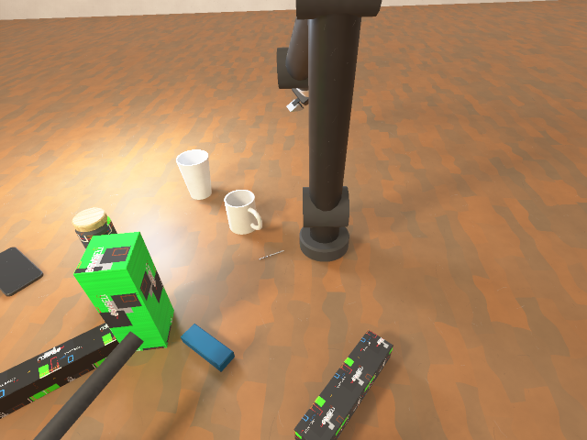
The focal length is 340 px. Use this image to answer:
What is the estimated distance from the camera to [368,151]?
1.041m

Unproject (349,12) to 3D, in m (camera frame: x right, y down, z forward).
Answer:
(0.058, -0.215, 0.354)

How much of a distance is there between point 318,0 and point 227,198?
0.486m

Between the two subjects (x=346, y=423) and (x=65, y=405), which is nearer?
(x=65, y=405)

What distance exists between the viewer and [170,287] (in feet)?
2.170

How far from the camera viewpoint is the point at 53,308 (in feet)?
2.078

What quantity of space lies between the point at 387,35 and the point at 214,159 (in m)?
1.744

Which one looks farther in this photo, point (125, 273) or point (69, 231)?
point (69, 231)

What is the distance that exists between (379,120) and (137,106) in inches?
38.12

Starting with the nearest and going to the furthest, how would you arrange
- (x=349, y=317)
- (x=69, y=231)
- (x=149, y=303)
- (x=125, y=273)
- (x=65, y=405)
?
(x=65, y=405)
(x=125, y=273)
(x=149, y=303)
(x=349, y=317)
(x=69, y=231)

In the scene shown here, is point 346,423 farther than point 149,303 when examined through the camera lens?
No

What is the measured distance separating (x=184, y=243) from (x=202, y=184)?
0.557 ft

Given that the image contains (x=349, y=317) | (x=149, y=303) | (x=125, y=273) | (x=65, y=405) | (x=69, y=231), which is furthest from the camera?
(x=69, y=231)

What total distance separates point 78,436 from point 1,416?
0.124 m

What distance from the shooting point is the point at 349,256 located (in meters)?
0.707

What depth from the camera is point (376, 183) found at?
90.6 centimetres

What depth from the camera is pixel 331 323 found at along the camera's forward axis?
1.926ft

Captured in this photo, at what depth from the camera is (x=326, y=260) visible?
690 mm

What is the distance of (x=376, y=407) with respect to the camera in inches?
18.90

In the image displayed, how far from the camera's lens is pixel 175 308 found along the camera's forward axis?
2.044ft

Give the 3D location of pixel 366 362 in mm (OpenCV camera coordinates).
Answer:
(105, 205, 492)

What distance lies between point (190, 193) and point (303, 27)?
550mm

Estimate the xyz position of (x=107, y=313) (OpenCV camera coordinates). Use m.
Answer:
(-0.267, 0.135, 0.493)
